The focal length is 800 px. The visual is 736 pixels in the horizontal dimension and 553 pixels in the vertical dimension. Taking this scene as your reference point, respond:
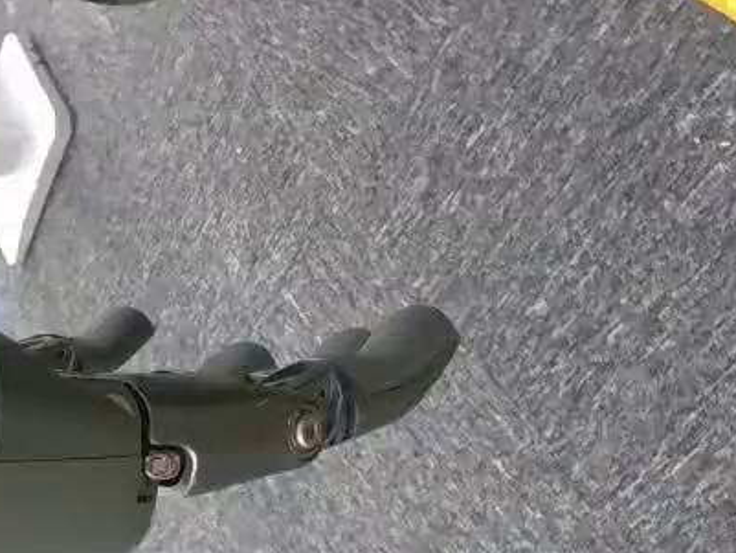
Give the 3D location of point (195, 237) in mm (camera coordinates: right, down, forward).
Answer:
(-188, -42, 846)

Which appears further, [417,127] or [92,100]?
[92,100]

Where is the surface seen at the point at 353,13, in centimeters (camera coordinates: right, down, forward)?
(-1.4, -22.2, 68.0)

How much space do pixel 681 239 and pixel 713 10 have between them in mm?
134

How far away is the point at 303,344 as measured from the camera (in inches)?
29.23

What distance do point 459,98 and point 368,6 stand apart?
125 mm

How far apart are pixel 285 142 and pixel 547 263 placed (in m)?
0.285

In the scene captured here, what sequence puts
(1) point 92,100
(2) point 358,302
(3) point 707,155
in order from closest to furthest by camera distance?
(3) point 707,155, (2) point 358,302, (1) point 92,100

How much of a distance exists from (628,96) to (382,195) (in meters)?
0.207

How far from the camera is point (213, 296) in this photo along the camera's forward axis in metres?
0.831

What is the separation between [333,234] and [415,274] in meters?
0.096

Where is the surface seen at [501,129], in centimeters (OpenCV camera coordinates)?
(9.3, -10.5, 59.5)

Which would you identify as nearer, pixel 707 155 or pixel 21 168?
pixel 707 155

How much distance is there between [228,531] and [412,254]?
38.0 cm

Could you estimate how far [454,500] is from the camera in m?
0.638

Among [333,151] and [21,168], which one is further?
[21,168]

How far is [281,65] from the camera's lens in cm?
74.0

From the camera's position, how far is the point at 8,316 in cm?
117.4

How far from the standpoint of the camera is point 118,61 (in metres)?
0.931

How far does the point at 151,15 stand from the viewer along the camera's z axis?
88.1cm

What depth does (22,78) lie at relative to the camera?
108.1cm

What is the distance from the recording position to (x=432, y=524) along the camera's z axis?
65.3 centimetres

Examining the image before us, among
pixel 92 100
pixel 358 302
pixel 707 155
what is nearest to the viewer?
pixel 707 155
